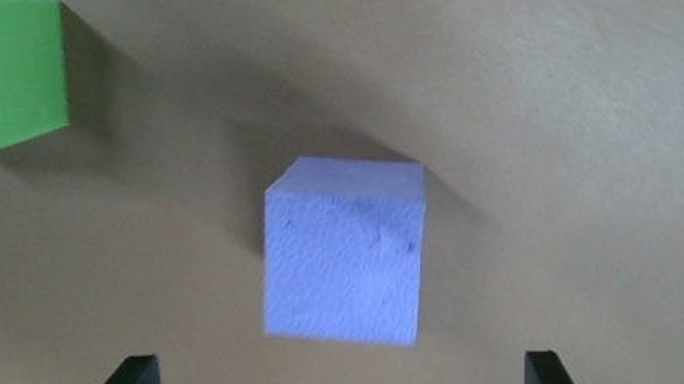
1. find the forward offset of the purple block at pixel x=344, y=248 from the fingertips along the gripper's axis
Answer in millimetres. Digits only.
65
